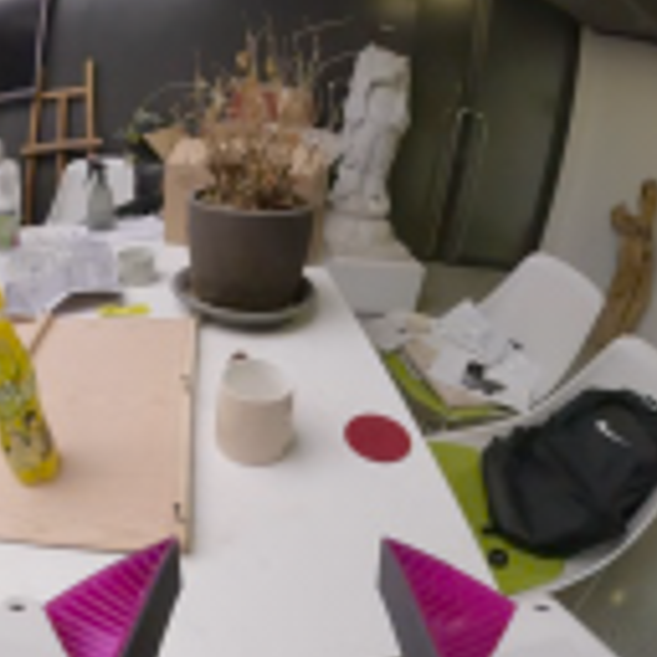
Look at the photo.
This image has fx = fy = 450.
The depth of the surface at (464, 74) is 295 centimeters.
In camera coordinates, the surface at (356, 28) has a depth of 244 centimeters.
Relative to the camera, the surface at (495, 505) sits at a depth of 85 centimeters.
